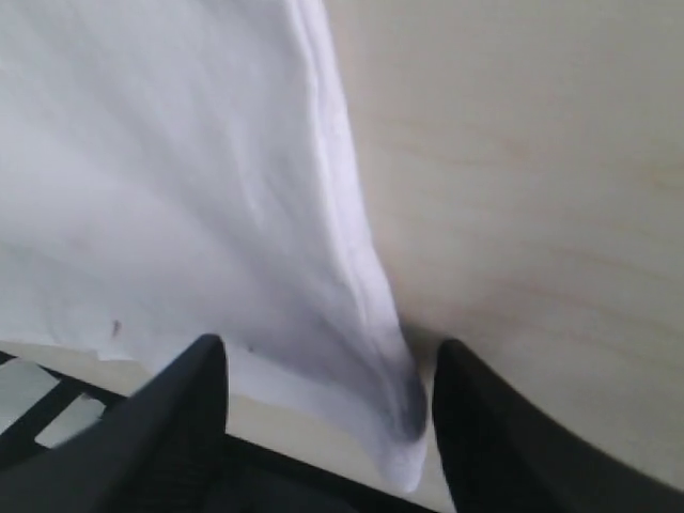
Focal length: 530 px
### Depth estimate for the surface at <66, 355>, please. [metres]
about 0.223 m

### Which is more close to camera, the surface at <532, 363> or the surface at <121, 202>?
the surface at <532, 363>

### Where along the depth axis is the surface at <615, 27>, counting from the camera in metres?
about 0.077 m

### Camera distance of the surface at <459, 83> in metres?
about 0.090 m

